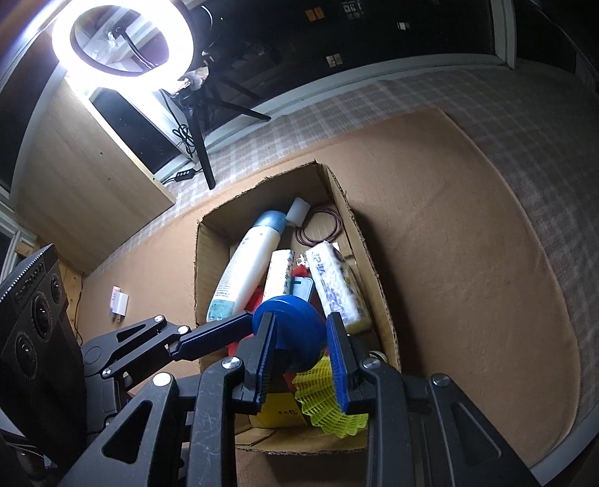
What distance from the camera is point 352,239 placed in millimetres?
222

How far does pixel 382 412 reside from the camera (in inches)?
2.11

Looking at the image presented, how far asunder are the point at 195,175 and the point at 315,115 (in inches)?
11.16

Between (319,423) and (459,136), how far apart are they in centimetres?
38.4

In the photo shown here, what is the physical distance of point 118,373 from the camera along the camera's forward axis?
9.3 centimetres

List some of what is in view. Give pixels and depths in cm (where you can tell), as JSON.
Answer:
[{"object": "open cardboard box", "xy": [364, 265]}, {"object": "tan mat", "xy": [468, 240], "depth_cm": 19.8}]

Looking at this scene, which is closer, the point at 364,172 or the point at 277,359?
the point at 277,359

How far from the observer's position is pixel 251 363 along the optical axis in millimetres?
79

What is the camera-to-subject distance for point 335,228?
0.832 feet

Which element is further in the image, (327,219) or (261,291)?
(327,219)

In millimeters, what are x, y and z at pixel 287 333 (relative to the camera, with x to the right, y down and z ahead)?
(-7, 41, 123)

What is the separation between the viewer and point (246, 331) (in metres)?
0.143

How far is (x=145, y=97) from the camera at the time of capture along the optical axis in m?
0.293

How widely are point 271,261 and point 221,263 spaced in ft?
0.313

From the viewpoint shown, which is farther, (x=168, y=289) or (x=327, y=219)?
(x=168, y=289)

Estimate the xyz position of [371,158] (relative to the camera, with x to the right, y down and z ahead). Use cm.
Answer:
(9.7, -13.8, 28.3)

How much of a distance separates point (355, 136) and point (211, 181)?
0.865ft

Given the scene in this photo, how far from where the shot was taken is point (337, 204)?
0.805ft
